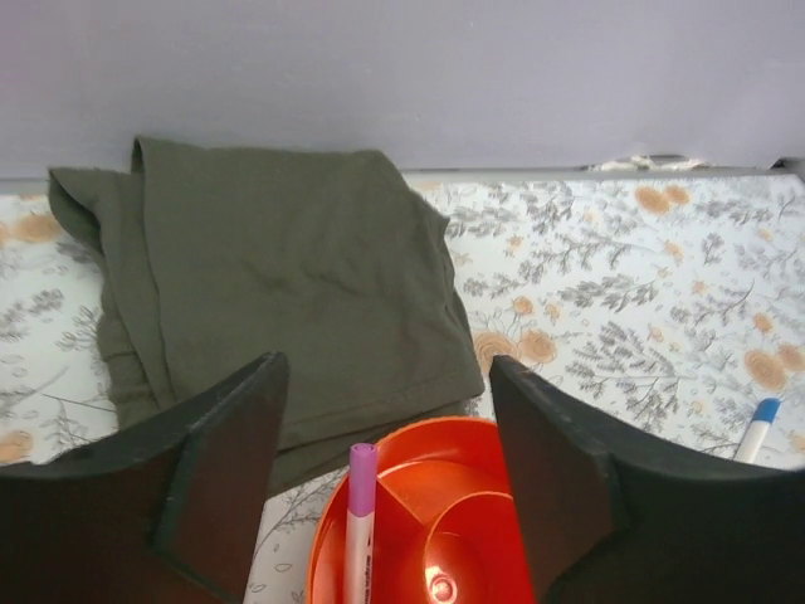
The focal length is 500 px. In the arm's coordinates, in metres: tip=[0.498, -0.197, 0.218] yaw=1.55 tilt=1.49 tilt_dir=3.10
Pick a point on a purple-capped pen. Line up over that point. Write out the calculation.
Purple-capped pen: pixel (361, 478)
Where the gripper would land: (318, 508)
Gap right in the picture ≈ 0.009 m
Gap up in the picture ≈ -0.008 m, after correcting for the viewing angle (in raw pixels, the point is above the landing spot)
Picture right, in the arm's axes = (cos(yaw), sin(yaw)) = (cos(1.55), sin(1.55)) = (0.021, 1.000)
Picture up, in the arm's axes = (-sin(yaw), cos(yaw)) = (-1.000, 0.021)
Move = gap right × picture right + gap up × picture up = 0.009 × (0.021, 1.000) + (-0.008) × (-1.000, 0.021) = (0.008, 0.009) m
Target = tip + move = (0.498, -0.197) + (0.008, 0.009) = (0.506, -0.188) m
Distance to move = √(0.008² + 0.009²) = 0.012 m
Already lined up (within 0.02 m)? 0.012 < 0.02, so yes
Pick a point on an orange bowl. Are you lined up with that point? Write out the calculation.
Orange bowl: pixel (448, 544)
Where the gripper would land: (318, 508)
Gap right in the picture ≈ 0.066 m
Gap up in the picture ≈ -0.025 m
Picture right, in the arm's axes = (cos(yaw), sin(yaw)) = (cos(1.55), sin(1.55)) = (0.021, 1.000)
Picture up, in the arm's axes = (-sin(yaw), cos(yaw)) = (-1.000, 0.021)
Move = gap right × picture right + gap up × picture up = 0.066 × (0.021, 1.000) + (-0.025) × (-1.000, 0.021) = (0.026, 0.065) m
Target = tip + move = (0.498, -0.197) + (0.026, 0.065) = (0.524, -0.132) m
Distance to move = √(0.026² + 0.065²) = 0.070 m
Lined up (within 0.02 m)? 0.070 ≥ 0.02, so no
